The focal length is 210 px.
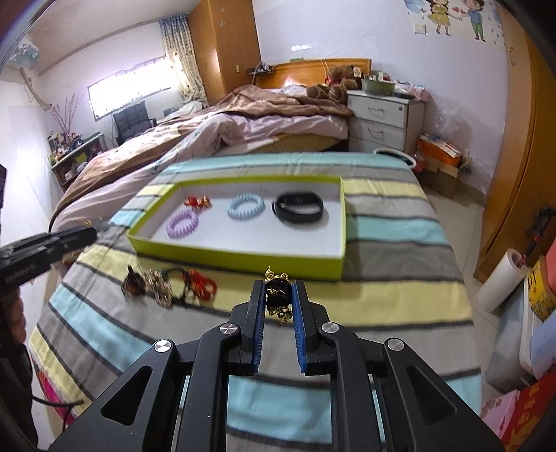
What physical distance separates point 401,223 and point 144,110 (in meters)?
2.945

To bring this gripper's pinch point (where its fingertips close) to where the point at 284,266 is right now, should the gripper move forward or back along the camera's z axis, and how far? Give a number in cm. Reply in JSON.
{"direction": "forward", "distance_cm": 7.0}

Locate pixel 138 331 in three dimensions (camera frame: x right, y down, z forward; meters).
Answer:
(-0.145, 0.103, 0.173)

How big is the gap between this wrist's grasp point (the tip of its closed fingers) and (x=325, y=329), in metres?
0.054

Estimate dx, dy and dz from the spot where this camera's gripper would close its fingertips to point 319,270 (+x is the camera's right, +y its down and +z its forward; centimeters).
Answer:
(3.8, -0.2, 6.4)

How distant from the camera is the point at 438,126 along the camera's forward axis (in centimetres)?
98.3

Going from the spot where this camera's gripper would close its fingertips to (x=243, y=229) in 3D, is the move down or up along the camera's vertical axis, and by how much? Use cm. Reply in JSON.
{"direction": "up", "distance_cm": 4.1}

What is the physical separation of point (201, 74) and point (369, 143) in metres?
2.433

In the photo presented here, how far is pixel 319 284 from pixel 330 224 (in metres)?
0.089

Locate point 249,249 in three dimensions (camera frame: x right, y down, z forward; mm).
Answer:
(-30, 19, 243)

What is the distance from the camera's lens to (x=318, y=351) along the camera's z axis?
7.0 centimetres

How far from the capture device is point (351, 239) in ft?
0.766

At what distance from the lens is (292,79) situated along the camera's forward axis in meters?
1.718

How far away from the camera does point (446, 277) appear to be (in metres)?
0.172

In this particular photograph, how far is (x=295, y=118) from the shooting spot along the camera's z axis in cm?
102.2

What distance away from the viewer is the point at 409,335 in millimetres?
142

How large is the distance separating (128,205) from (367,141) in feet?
4.172

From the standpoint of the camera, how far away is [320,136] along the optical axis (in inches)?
43.83

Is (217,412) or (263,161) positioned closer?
(217,412)

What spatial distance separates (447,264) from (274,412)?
0.226 meters

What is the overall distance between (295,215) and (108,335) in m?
0.271

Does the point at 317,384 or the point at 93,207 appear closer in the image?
the point at 317,384

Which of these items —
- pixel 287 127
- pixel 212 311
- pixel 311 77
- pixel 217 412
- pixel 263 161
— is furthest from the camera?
pixel 311 77

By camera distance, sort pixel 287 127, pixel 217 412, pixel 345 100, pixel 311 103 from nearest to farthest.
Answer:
pixel 217 412
pixel 287 127
pixel 345 100
pixel 311 103

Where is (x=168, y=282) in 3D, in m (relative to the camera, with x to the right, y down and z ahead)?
(-0.124, 0.057, 0.221)

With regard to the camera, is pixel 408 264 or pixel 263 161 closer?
pixel 408 264

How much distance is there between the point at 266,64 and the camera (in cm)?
182.7
